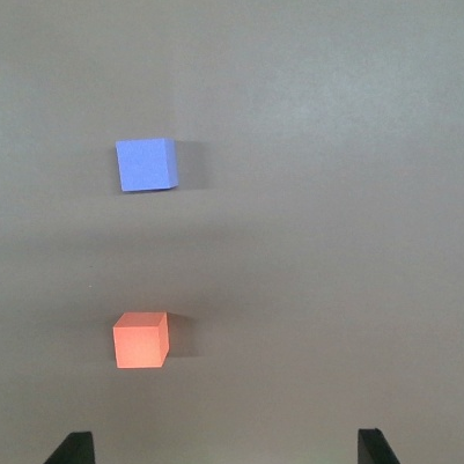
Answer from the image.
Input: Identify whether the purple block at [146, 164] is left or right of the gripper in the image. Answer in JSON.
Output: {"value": "left"}
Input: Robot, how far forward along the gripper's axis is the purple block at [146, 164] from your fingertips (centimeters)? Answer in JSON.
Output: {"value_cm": 40.2}
